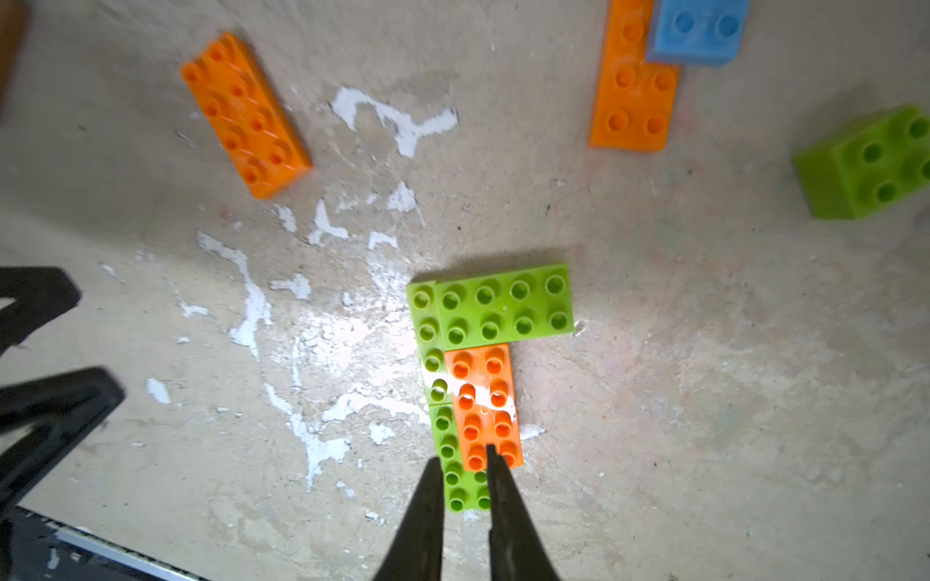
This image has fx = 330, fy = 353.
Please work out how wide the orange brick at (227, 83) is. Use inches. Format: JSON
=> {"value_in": 1.3}
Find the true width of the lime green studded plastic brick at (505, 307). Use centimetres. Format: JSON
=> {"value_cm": 3.0}
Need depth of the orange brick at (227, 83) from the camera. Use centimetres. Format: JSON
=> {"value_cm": 15.3}
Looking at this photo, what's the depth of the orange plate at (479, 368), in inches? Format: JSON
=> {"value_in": 6.4}
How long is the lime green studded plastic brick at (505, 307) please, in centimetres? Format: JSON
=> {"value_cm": 7.8}
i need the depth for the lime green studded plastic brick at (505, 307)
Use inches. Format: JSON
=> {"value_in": 6.1}
